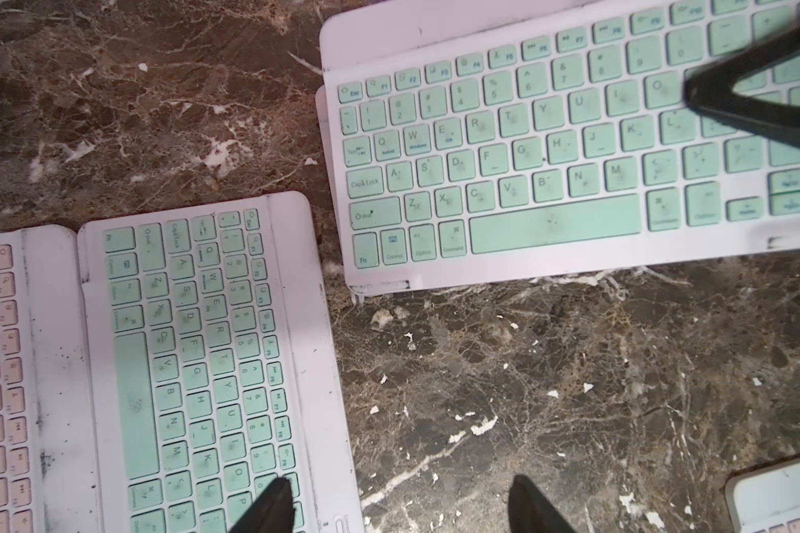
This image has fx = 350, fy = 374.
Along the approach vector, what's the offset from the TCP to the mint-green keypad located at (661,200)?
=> 0.110 m
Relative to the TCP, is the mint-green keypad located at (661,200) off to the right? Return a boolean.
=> true
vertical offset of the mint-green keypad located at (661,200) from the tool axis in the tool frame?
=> up by 0.052 m
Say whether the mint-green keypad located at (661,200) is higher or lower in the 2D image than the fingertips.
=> higher
